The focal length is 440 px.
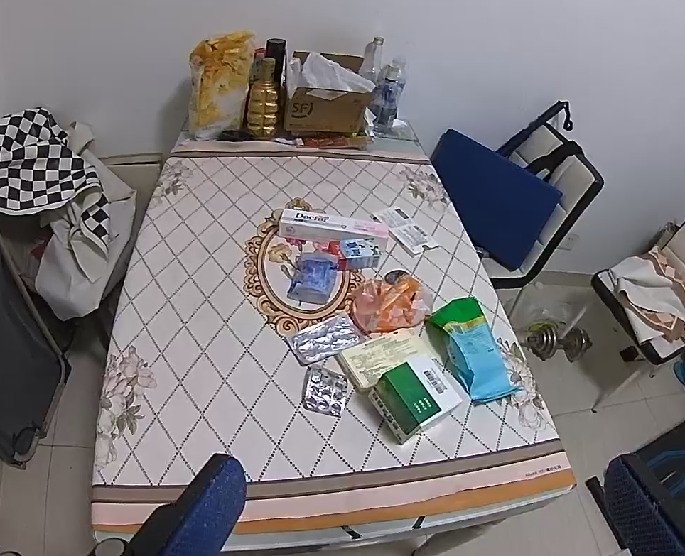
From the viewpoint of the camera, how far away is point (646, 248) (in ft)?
6.350

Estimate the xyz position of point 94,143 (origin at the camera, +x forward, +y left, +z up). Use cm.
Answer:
(121.9, 82.8, 45.4)

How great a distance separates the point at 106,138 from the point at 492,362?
4.272 feet

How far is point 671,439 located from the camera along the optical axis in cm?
125.7

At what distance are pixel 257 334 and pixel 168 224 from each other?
33.4 centimetres

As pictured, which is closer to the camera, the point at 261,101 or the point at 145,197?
the point at 261,101

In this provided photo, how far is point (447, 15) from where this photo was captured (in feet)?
3.541

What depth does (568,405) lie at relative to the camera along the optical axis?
1.540 m

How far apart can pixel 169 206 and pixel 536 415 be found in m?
0.808

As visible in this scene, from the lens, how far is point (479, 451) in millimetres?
564

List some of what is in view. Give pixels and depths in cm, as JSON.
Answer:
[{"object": "worktop", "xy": [206, 302], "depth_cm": 69.9}, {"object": "green box", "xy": [417, 400], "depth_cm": 52.8}, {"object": "blue-green pouch", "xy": [472, 348], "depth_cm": 66.1}, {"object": "orange bag", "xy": [389, 304], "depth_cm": 69.4}]

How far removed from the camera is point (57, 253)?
1.044 metres

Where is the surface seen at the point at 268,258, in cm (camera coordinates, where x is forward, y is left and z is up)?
(78.8, 13.6, 3.6)

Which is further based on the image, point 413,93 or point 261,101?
point 413,93

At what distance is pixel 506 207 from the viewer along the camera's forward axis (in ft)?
4.317

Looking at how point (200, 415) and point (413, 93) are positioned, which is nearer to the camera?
point (200, 415)

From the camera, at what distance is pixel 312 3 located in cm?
102.7

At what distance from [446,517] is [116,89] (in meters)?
1.362
